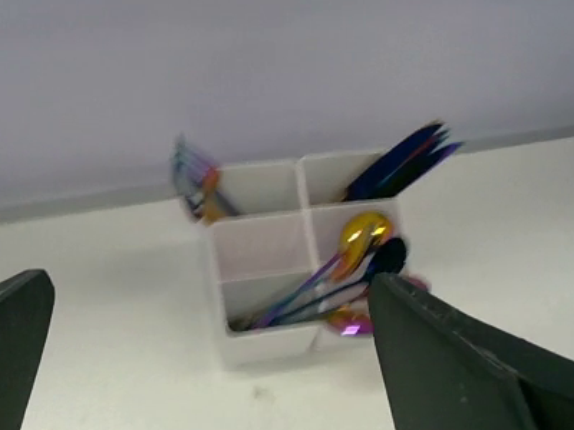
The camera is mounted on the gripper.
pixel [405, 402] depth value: 12.4 cm
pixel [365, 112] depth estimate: 70.5 cm
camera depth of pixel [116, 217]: 63.9 cm
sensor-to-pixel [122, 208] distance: 64.8 cm
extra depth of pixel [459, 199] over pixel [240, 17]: 19.4 cm
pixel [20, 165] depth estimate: 58.9 cm
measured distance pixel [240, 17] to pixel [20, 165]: 28.5 cm
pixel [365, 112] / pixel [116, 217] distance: 32.7 cm
